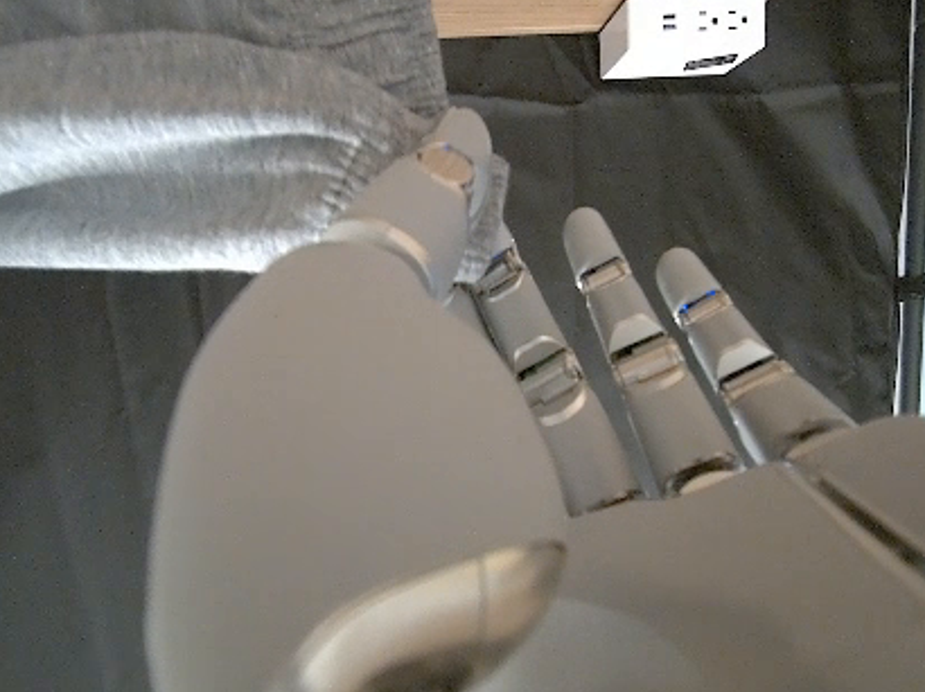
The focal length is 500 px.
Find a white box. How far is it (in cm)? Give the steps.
Pixel: (682, 32)
Edges: (598, 38), (765, 34)
Apparent size = √((765 − 598)² + (38 − 34)²) = 167 px
True size ≈ 15.5 cm
Distance from the camera = focal length × true size / apparent size = 500 × 15.5 / 167 = 46.4 cm
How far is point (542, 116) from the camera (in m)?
0.525
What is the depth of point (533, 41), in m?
0.517
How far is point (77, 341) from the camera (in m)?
0.499
